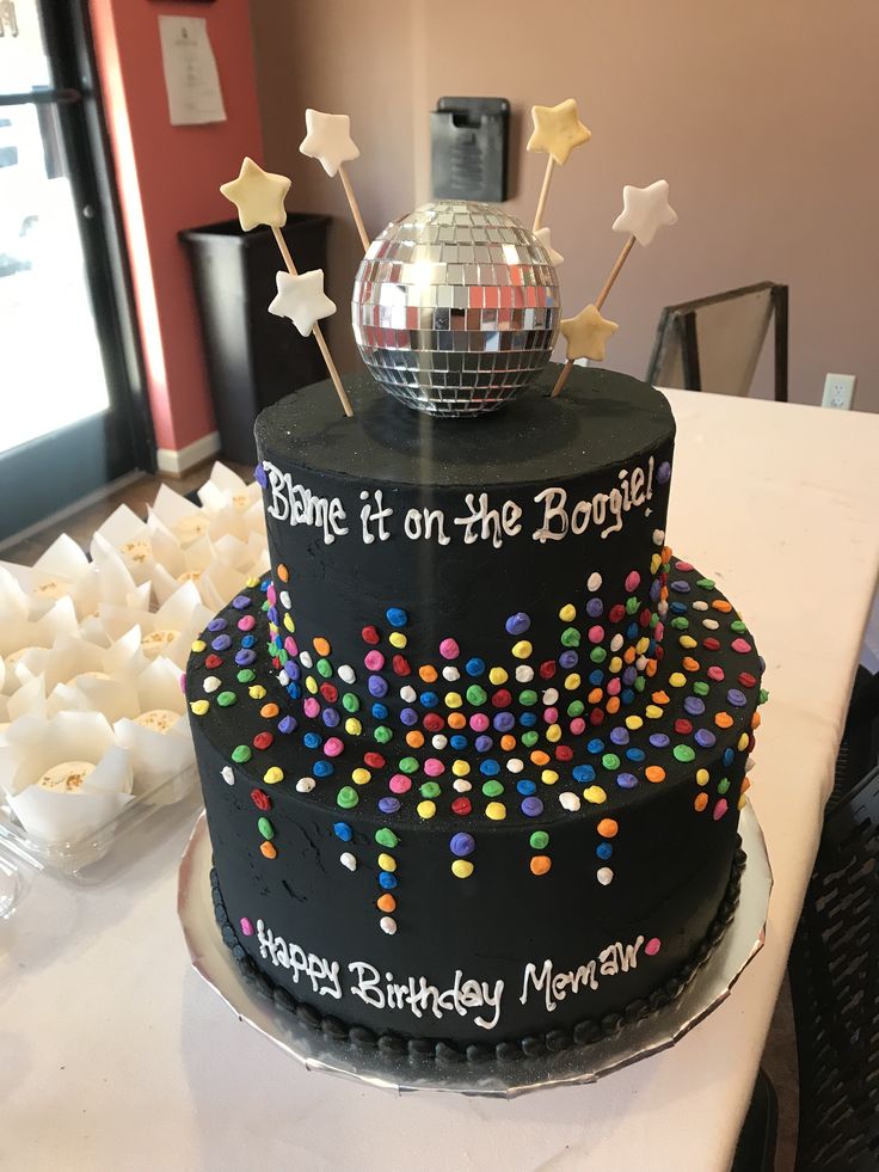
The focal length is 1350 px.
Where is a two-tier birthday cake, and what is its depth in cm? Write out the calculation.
Location: (473, 682)
Edge pixels: (461, 204), (479, 1059)
Size in the image = sqrt((479 - 461)^2 + (1059 - 204)^2) = 855 px
True size ≈ 38.0 cm
Depth = focal length * true size / size in the image = 1350 * 38.0 / 855 = 60.0 cm
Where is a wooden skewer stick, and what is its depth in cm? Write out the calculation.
Location: (317, 327)
Edge pixels: (274, 225), (350, 418)
Size in the image = sqrt((350 - 274)^2 + (418 - 225)^2) = 207 px
True size ≈ 9.5 cm
Depth = focal length * true size / size in the image = 1350 * 9.5 / 207 = 62.0 cm
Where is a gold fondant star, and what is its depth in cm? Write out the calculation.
Location: (258, 196)
Edge pixels: (239, 172), (282, 227)
Size in the image = sqrt((282 - 239)^2 + (227 - 172)^2) = 70 px
True size ≈ 3.0 cm
Depth = focal length * true size / size in the image = 1350 * 3.0 / 70 = 57.9 cm
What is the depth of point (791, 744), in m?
0.85
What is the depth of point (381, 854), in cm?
58.2
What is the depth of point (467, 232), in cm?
57.6
